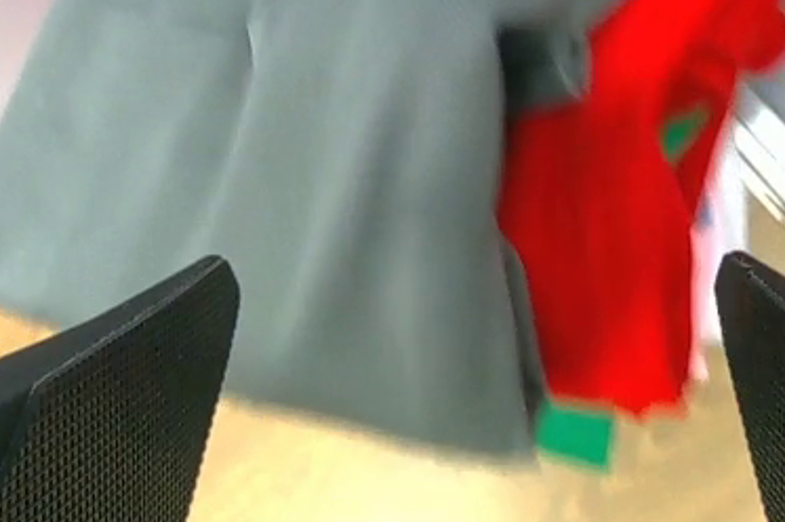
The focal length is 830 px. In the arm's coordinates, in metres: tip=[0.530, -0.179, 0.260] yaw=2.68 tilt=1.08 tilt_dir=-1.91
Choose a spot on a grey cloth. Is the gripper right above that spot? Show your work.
Grey cloth: pixel (150, 139)
Going straight down, the gripper lands at: (544, 294)
Offset right in the picture ≈ -0.128 m
Offset up in the picture ≈ 0.051 m
Picture right, in the arm's axes = (cos(yaw), sin(yaw)) = (cos(2.68), sin(2.68)) = (-0.895, 0.445)
Picture up, in the arm's axes = (-sin(yaw), cos(yaw)) = (-0.445, -0.895)
Move = offset right × picture right + offset up × picture up = -0.128 × (-0.895, 0.445) + 0.051 × (-0.445, -0.895) = (0.092, -0.103) m
Goal = tip + move = (0.530, -0.179) + (0.092, -0.103) = (0.622, -0.282) m
Length of the move = √(0.092² + (-0.103)²) = 0.138 m
Lined up (within 0.02 m)? 0.138 ≥ 0.02, so no
